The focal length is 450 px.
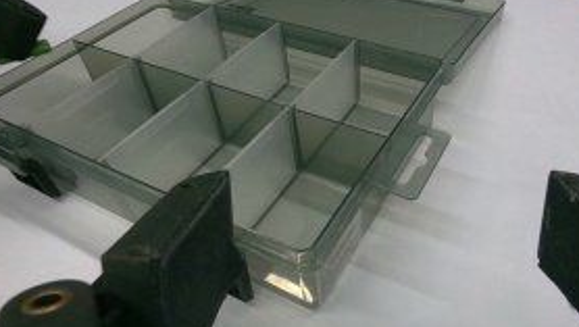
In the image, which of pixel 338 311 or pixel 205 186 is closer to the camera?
pixel 205 186

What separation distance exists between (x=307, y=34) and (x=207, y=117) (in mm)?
74

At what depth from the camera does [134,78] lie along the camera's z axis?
9.77 inches

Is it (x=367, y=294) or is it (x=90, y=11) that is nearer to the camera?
(x=367, y=294)

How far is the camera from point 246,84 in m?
0.25

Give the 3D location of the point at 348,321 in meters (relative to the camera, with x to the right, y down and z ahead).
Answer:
(0.023, 0.060, 0.169)

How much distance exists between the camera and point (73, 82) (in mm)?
276

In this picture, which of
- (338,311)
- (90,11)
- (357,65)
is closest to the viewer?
(338,311)

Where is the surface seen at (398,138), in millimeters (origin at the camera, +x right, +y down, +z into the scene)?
(45, -10, 183)

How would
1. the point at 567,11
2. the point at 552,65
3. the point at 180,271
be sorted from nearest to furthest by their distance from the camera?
the point at 180,271 → the point at 552,65 → the point at 567,11

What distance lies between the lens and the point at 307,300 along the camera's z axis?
170 mm

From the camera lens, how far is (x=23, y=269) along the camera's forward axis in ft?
0.68

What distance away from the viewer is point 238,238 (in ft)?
0.52

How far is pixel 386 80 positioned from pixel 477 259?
0.11m

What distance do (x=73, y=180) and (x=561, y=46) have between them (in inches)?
11.75

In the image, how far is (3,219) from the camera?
0.757 feet

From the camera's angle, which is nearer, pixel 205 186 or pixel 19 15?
pixel 205 186

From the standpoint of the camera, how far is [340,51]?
0.815ft

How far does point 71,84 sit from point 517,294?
25.6 cm

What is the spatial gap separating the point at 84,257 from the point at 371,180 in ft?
0.43

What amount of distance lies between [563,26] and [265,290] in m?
0.28

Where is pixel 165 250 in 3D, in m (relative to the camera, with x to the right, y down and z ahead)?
(-0.018, 0.013, 0.068)

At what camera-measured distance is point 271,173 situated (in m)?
0.20
